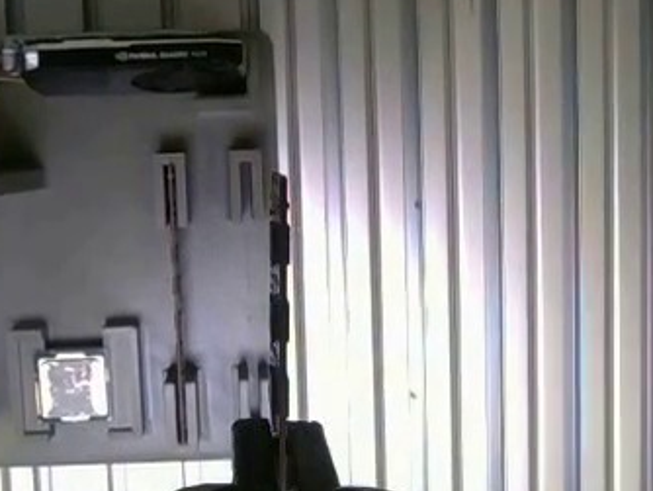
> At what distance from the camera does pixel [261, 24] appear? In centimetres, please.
Roughly 37.6 centimetres.
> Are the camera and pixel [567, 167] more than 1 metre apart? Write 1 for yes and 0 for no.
0
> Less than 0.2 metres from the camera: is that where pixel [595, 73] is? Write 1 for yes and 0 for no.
0
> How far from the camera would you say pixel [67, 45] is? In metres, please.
Roughly 0.293 metres.
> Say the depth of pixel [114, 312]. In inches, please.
Roughly 15.0 inches.
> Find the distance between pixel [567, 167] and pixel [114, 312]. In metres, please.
Roughly 0.240 metres.
